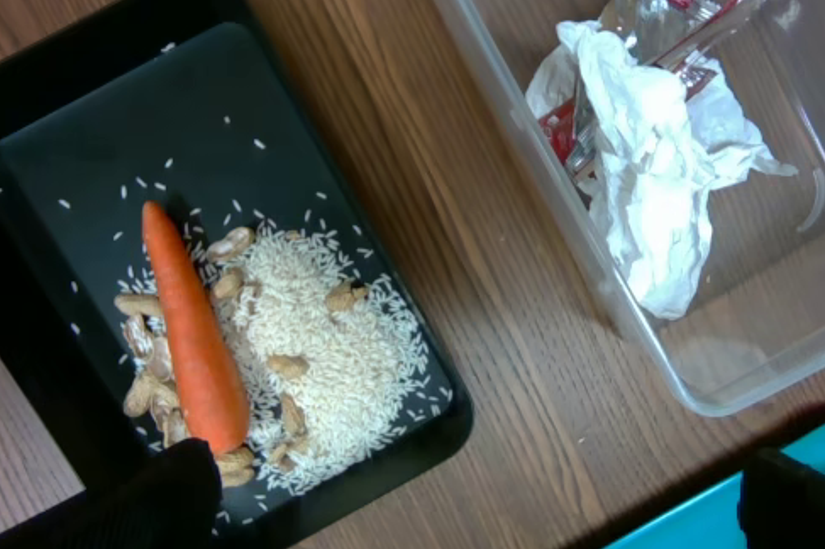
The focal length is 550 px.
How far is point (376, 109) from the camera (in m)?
0.30
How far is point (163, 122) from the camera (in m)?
0.29
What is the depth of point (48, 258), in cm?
29.4
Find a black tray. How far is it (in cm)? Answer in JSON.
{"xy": [109, 102], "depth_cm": 29.2}
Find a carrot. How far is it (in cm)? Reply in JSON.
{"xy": [214, 402], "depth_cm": 28.1}
